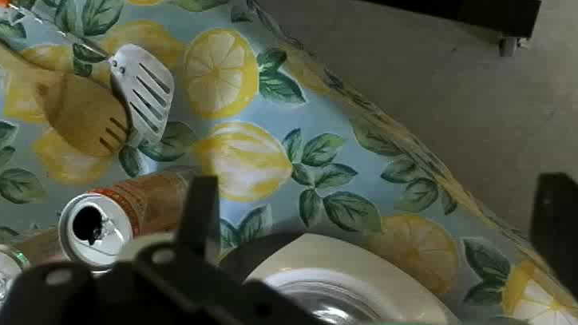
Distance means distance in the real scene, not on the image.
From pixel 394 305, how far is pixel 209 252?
0.353 meters

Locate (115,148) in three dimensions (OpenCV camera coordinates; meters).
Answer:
(-0.162, -0.014, 0.540)

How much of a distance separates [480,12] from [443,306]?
0.729 metres

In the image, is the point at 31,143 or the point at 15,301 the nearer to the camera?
the point at 15,301

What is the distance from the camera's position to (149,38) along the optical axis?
1.741ft

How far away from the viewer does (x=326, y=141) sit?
1.661 feet

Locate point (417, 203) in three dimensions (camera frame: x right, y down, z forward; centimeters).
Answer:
(10.7, 3.4, 49.6)

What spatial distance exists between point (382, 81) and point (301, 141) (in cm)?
74.9

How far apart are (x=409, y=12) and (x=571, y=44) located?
31.2 centimetres

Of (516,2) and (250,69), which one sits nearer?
(250,69)

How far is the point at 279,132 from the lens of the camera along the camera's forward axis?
51.4cm

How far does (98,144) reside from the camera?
0.543 meters

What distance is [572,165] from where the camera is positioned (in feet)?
3.829

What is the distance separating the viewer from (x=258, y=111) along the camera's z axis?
0.516m

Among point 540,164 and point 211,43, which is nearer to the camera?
point 211,43

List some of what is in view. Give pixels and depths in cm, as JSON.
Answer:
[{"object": "slotted metal spatula", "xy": [144, 89], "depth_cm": 51.4}, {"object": "pink can", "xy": [154, 204], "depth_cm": 42.2}, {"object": "wooden slotted spoon", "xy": [78, 108], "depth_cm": 54.4}]

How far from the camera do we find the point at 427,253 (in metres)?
0.499

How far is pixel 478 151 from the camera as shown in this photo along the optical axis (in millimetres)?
1201
